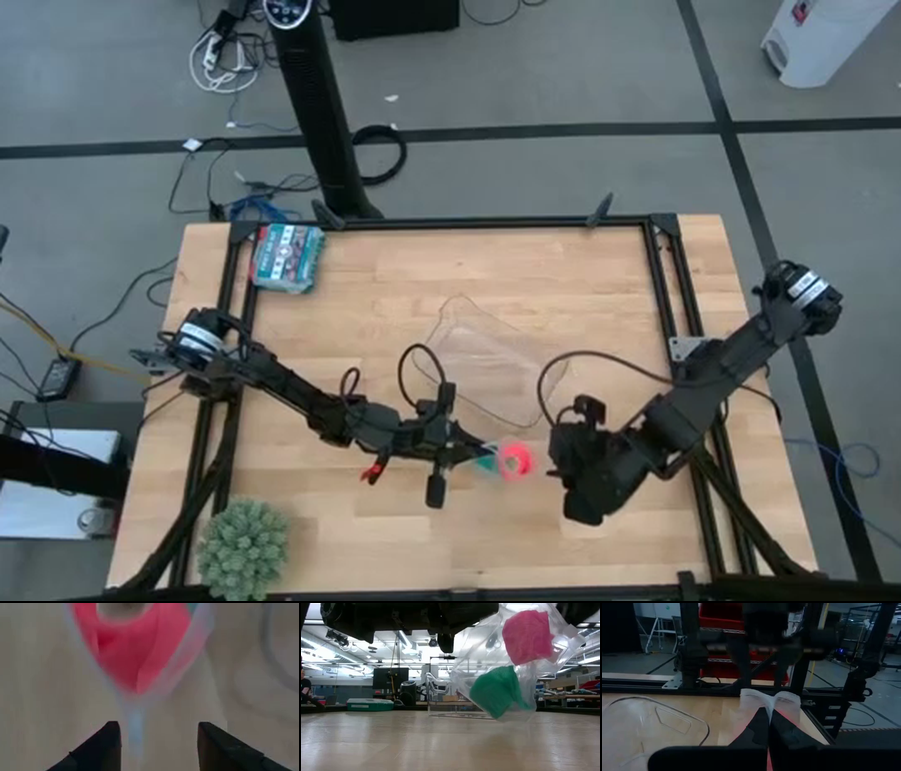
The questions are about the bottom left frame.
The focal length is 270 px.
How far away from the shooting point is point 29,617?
272 mm

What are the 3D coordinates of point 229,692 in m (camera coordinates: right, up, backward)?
(0.072, -0.005, -0.248)

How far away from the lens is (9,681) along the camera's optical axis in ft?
0.84

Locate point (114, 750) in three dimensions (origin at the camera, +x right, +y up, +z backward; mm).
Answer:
(-11, -20, -82)

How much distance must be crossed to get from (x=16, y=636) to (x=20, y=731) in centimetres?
9.8

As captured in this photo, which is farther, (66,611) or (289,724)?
(66,611)

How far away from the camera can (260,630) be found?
0.855 feet

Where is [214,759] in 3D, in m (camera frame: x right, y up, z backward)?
(0.020, -0.022, -0.084)

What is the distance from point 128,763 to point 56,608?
0.17 metres

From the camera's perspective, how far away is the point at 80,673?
10.10 inches

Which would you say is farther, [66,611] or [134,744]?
[66,611]

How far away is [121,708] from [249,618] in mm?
150

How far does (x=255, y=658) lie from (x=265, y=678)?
2.1 cm

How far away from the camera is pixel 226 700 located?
0.25 m

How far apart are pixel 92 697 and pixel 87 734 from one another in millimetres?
35

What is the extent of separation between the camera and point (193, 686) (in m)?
0.25

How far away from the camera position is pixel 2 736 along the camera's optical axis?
0.804 ft

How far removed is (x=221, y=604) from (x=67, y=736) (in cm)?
19.5

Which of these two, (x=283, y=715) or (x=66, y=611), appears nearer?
(x=283, y=715)

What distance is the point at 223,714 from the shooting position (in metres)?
0.24

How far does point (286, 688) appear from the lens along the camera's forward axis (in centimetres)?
24.8
